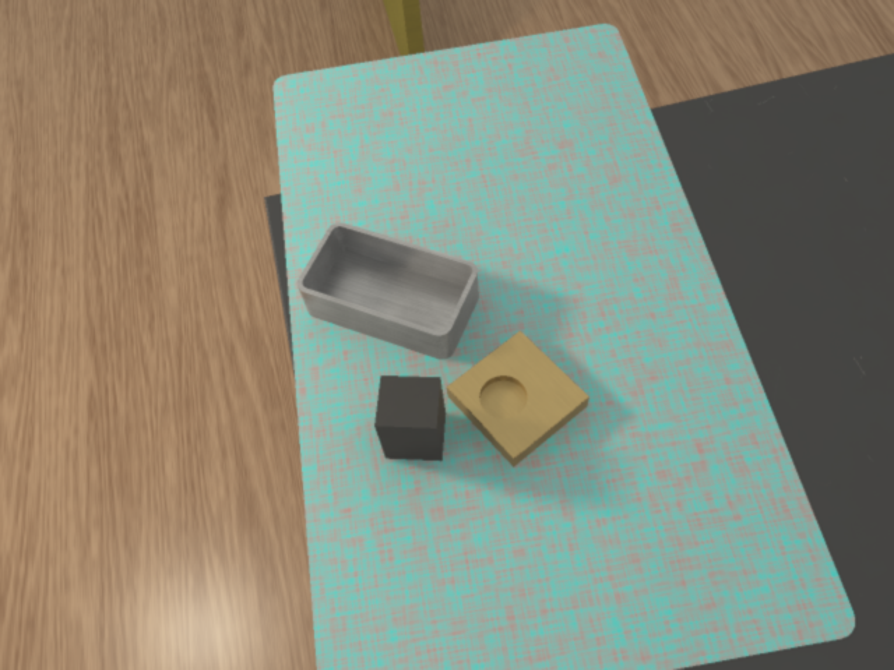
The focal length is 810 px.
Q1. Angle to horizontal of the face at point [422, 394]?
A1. Approx. 0°

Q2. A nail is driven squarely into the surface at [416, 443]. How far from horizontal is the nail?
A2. Approx. 0°

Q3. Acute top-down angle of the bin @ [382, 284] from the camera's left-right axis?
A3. Approx. 23°

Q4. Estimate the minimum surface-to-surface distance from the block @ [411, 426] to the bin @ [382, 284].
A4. Approx. 0.043 m

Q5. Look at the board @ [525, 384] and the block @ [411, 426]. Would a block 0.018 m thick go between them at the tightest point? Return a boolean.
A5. False

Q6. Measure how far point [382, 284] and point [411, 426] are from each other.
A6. Approx. 0.156 m

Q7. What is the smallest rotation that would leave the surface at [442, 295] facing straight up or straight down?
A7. Approx. 0°

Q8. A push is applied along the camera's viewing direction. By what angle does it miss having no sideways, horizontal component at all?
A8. Approx. 30°

